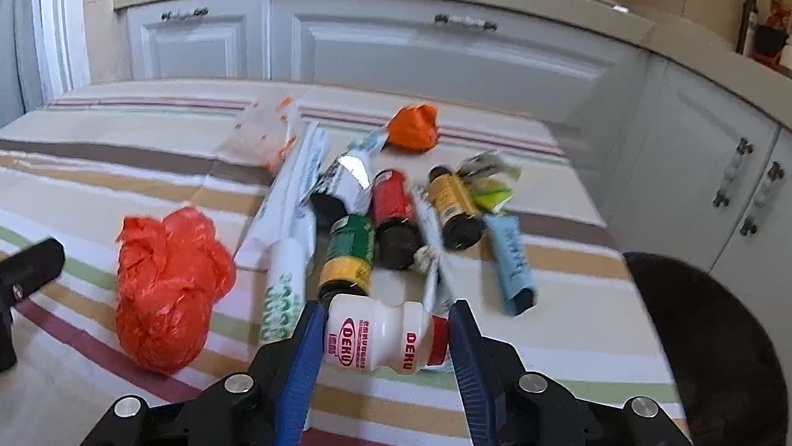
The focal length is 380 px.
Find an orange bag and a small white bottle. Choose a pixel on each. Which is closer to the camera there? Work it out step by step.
Orange bag: pixel (175, 268), depth ≈ 13.3 cm
Small white bottle: pixel (367, 332), depth ≈ 11.2 cm
Depths: 11.2 < 13.3
Closer to the camera: small white bottle
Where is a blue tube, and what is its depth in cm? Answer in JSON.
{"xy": [502, 227], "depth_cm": 22.8}
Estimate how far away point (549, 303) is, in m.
0.186
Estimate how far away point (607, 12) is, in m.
0.584
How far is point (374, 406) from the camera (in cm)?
13.5
